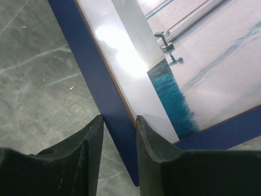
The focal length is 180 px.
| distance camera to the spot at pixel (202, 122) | 15 cm |
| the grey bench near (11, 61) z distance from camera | 17 cm |
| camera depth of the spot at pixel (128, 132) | 15 cm |
